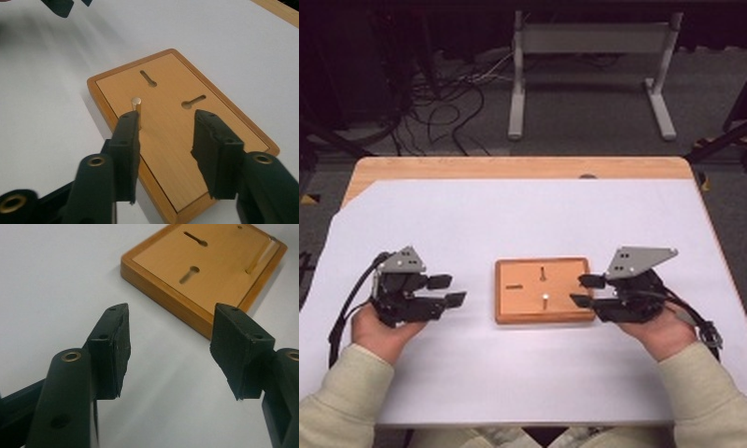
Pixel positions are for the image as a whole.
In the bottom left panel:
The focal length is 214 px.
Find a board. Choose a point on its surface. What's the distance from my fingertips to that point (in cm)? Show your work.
Where the fingertips would meet: pixel (168, 320), depth ≈ 10.8 cm
Board: pixel (205, 266), depth ≈ 21.5 cm
Forward = object depth − fingertip depth = 21.5 − 10.8 = 10.7 cm
Right of the fingertips ≈ 4.3 cm
Down from the fingertips ≈ -6.0 cm
Distance = √(forward² + right² + down²) = √(10.7² + 4.3² + (-6.0)²) = 13.0 cm
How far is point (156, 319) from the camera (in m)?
0.20
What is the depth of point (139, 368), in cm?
16.7
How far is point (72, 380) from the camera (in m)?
0.06
